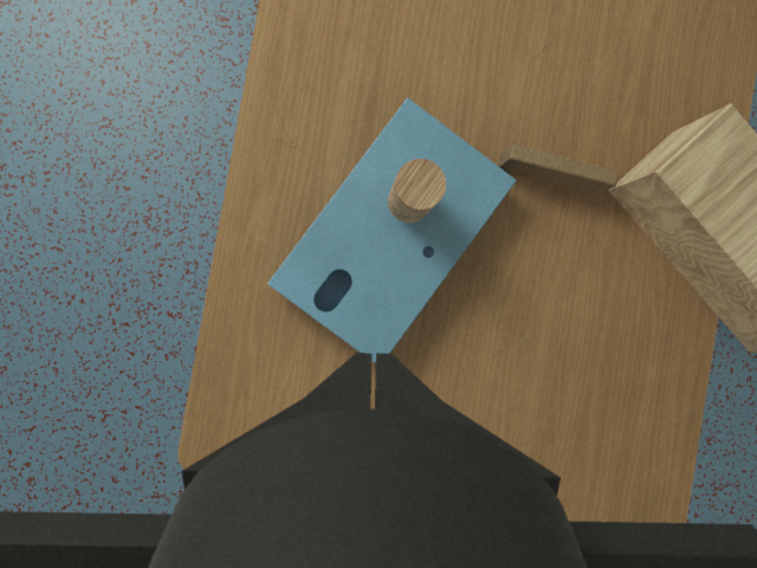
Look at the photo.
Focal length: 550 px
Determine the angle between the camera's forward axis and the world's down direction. about 3 degrees
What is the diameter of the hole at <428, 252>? about 0.7 centimeters
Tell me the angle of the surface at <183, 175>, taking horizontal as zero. about 0 degrees
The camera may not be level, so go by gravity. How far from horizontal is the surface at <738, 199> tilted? about 0 degrees
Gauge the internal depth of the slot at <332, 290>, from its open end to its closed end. about 1.6 centimeters
